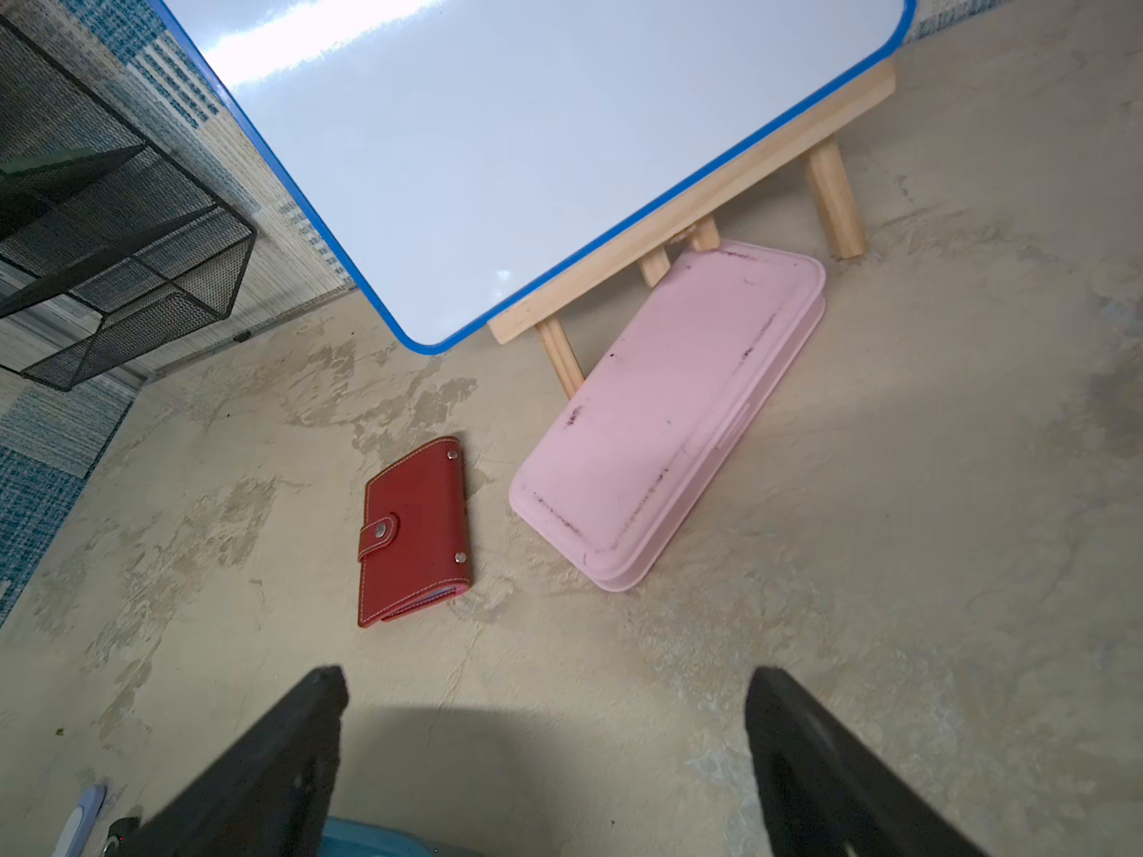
Input: What's the span of the pink case along its longest direction, in cm?
Output: 19.8 cm
Input: The red wallet is how far from the camera, in cm?
Output: 31.2 cm
Input: Say how far the whiteboard at (469, 135) is from the wooden easel at (684, 221). (in cm)
Output: 11.5 cm
Input: Where along the depth axis is the pink case, counting from the camera, in cm?
Output: 25.2 cm
Input: What's the grasp width for the pink case, in cm?
Output: 8.9 cm
